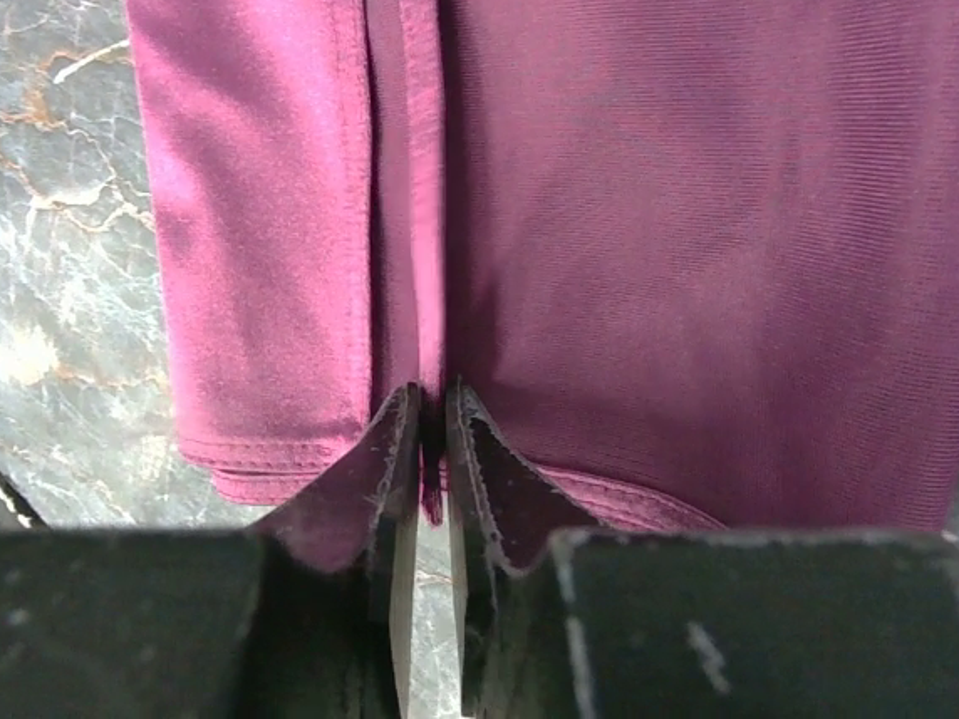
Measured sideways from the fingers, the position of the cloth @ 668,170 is 4.1 cm right.
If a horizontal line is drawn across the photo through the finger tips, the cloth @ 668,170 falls above it.
